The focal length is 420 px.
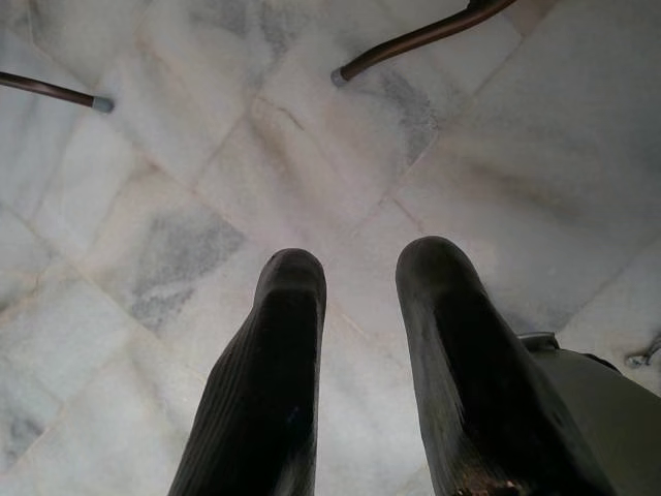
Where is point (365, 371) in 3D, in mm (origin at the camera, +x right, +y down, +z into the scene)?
(47, 190, 643)

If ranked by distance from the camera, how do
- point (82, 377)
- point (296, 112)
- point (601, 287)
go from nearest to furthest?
point (601, 287) < point (296, 112) < point (82, 377)

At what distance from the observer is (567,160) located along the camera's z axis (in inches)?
22.95

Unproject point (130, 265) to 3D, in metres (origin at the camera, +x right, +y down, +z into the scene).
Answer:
(-0.359, 0.031, 0.740)

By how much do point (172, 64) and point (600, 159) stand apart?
68.7 cm

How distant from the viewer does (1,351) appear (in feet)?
2.659

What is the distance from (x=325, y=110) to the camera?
65.6 cm

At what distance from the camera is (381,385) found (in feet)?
2.089

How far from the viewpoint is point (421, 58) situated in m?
0.624

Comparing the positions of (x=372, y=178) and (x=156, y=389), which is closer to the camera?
(x=372, y=178)

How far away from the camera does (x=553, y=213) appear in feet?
1.928

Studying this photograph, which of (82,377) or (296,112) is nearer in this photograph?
(296,112)

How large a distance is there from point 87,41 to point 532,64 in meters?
0.776

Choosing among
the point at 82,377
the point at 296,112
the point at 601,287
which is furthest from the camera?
the point at 82,377

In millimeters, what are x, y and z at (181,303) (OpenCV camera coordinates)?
(-260, 95, 716)

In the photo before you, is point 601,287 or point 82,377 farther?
point 82,377

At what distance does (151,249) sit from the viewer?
72.9 cm

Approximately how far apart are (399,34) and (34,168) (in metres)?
0.714

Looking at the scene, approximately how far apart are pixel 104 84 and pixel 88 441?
0.655 meters

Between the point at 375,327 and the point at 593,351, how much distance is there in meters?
0.302

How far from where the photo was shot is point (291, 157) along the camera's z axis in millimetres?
669

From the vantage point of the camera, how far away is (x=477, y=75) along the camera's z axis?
1.992 feet

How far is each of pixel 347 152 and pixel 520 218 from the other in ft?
0.888
